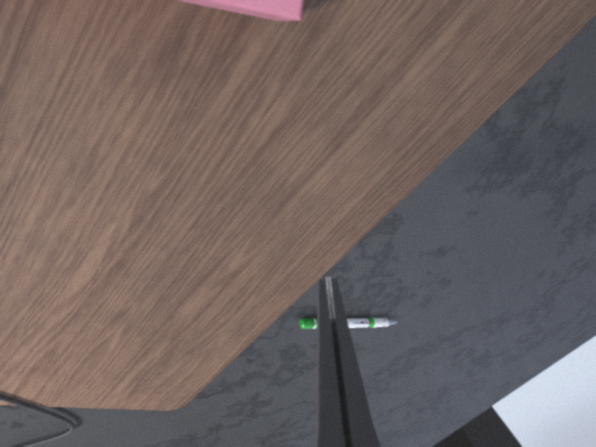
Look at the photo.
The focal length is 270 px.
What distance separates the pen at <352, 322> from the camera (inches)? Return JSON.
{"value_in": 10.7}
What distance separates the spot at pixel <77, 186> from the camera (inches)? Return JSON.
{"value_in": 5.2}
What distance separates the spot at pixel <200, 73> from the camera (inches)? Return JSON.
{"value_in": 4.7}
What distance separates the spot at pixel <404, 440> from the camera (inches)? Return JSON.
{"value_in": 27.7}
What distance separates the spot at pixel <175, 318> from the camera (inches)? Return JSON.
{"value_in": 8.1}
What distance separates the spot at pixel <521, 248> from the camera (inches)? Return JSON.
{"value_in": 11.5}
